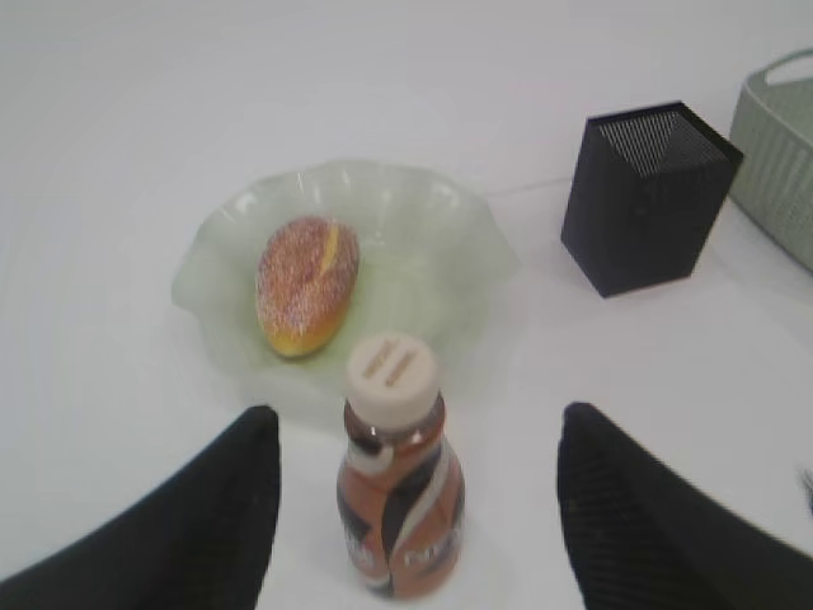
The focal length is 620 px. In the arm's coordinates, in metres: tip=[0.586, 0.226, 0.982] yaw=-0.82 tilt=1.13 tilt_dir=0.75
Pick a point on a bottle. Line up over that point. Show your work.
Bottle: at (402, 489)
Going straight down, the gripper lands: below the image
Gap right in the image ≈ -0.004 m
Gap up in the image ≈ 0.047 m
Image right, in the arm's axes = (cos(yaw), sin(yaw)) = (cos(-0.82), sin(-0.82)) = (0.682, -0.731)
Image up, in the arm's axes = (-sin(yaw), cos(yaw)) = (0.731, 0.682)
Move = gap right × image right + gap up × image up = -0.004 × (0.682, -0.731) + 0.047 × (0.731, 0.682) = (0.032, 0.035) m
New position = tip + move = (0.586, 0.226) + (0.032, 0.035) = (0.618, 0.261) m
Length of the move = √(0.032² + 0.035²) = 0.047 m
Lined up already (within 0.02 m)? 0.047 ≥ 0.02, so no
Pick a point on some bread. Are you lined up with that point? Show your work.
Bread: at (309, 266)
Going straight down, the gripper lands: below the image
Gap right in the image ≈ -0.066 m
Gap up in the image ≈ 0.220 m
Image right, in the arm's axes = (cos(yaw), sin(yaw)) = (cos(-0.82), sin(-0.82)) = (0.682, -0.731)
Image up, in the arm's axes = (-sin(yaw), cos(yaw)) = (0.731, 0.682)
Move = gap right × image right + gap up × image up = -0.066 × (0.682, -0.731) + 0.220 × (0.731, 0.682) = (0.116, 0.198) m
New position = tip + move = (0.586, 0.226) + (0.116, 0.198) = (0.702, 0.424) m
Length of the move = √(0.116² + 0.198²) = 0.229 m
Lined up (within 0.02 m)? 0.229 ≥ 0.02, so no
